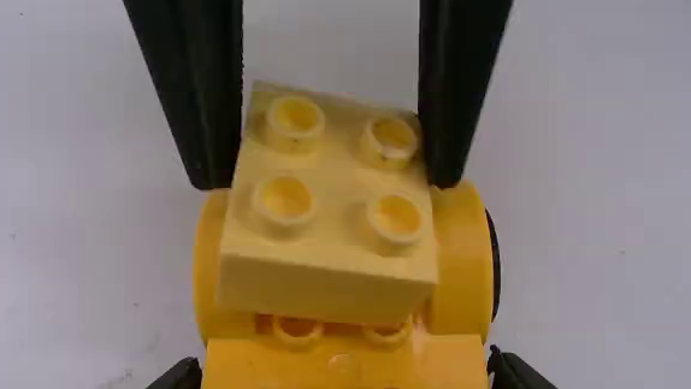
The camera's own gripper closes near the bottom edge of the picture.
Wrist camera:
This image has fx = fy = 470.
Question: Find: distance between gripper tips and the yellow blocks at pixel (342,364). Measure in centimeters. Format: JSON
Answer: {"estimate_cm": 1.4}

